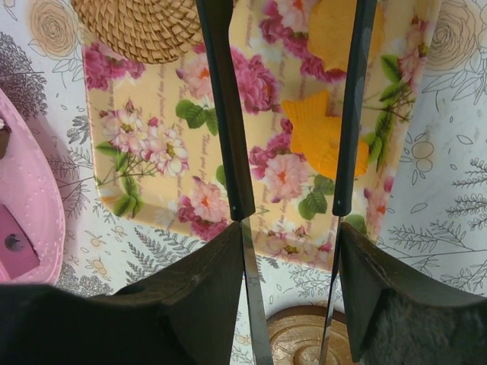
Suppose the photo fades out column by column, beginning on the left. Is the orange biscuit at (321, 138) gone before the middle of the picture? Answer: no
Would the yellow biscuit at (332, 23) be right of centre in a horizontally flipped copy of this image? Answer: no
